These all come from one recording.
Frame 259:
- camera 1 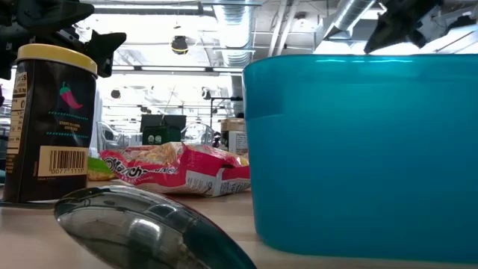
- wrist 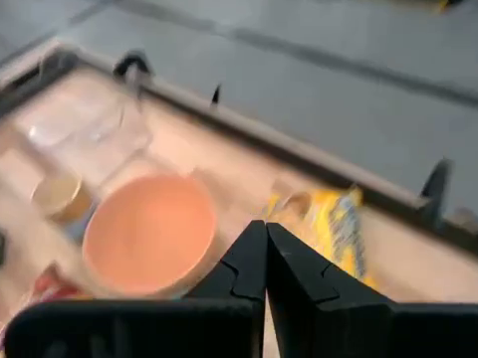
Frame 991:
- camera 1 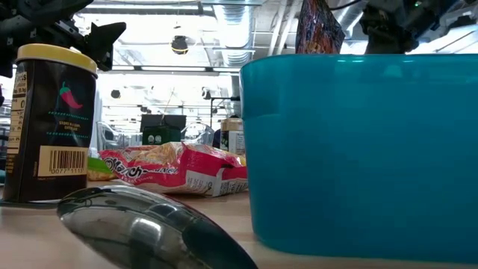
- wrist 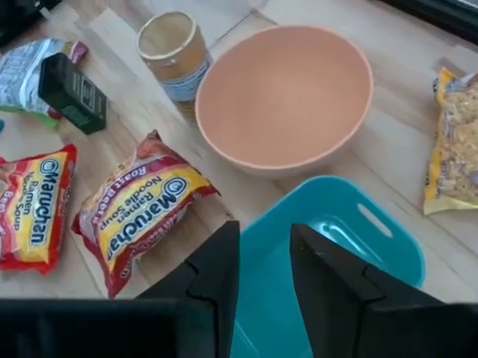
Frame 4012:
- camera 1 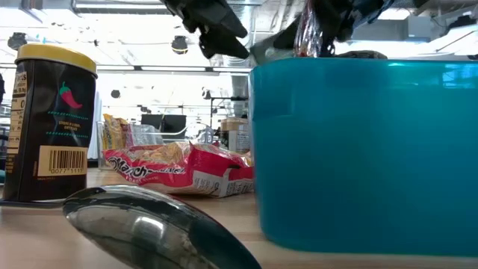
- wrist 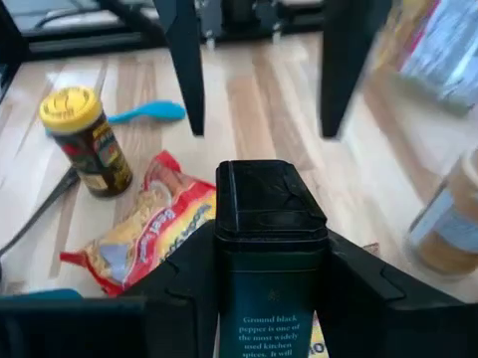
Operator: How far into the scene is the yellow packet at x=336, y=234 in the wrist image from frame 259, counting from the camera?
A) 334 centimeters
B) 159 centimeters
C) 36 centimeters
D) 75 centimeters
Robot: C) 36 centimeters
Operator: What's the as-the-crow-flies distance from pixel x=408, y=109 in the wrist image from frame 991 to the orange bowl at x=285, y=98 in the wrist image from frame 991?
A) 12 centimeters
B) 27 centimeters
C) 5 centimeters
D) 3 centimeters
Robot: A) 12 centimeters
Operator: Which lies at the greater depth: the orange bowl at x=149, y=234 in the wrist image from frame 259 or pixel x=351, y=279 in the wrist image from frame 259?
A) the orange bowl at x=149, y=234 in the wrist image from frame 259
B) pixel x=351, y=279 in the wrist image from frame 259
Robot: A) the orange bowl at x=149, y=234 in the wrist image from frame 259
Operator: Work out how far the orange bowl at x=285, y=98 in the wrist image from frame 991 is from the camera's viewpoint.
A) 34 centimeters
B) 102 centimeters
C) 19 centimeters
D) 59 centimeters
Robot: A) 34 centimeters
